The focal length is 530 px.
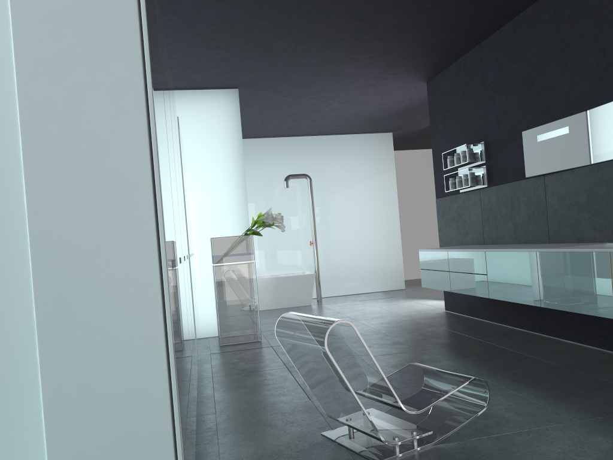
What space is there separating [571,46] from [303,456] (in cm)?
481

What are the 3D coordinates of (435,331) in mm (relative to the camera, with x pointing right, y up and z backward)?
(1718, -1197, -7067)

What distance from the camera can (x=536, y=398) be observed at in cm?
405

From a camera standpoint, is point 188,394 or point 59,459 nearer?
point 59,459

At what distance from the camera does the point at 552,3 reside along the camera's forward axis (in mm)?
5666

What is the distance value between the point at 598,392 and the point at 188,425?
3328 millimetres

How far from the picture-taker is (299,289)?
1102 cm

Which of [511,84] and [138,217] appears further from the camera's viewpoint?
[511,84]

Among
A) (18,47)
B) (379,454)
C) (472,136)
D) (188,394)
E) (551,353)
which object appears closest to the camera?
(18,47)

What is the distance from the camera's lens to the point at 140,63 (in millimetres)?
1667

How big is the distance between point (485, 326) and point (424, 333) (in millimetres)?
855

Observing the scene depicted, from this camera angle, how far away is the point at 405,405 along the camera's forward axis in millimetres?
3391

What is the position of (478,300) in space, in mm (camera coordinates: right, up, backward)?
(2494, -855, -7718)

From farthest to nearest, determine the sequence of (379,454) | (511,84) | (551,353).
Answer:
1. (511,84)
2. (551,353)
3. (379,454)

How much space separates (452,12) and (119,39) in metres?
5.29

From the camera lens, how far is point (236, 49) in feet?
21.7

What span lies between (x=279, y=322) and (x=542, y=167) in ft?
12.9

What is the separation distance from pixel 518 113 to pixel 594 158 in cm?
144

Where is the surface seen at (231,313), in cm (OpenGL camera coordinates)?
(-104, -99, -734)

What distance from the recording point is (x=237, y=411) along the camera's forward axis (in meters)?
4.33

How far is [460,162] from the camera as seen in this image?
758 cm

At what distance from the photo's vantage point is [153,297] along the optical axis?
1.66 m
